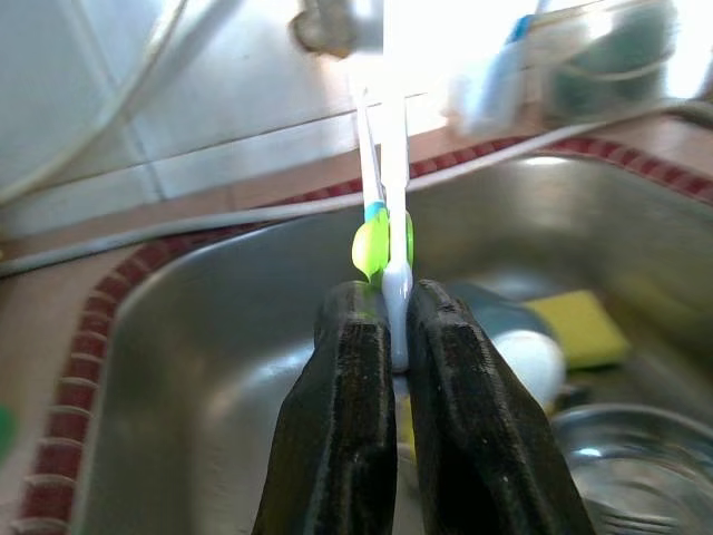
- camera range to the spot at pixel (x=311, y=58): 14.6 in
- the spot at pixel (x=206, y=122) ↔ the spot at pixel (x=443, y=78) distance: 8.0 in
- distance camera to the spot at pixel (x=206, y=122): 14.5 in
- the spot at pixel (x=96, y=287) ↔ the spot at pixel (x=308, y=206) distance: 6.1 in
- sensor-to-spot at pixel (x=443, y=78) distance: 15.2 in
- depth of the spot at pixel (x=530, y=285): 16.6 in
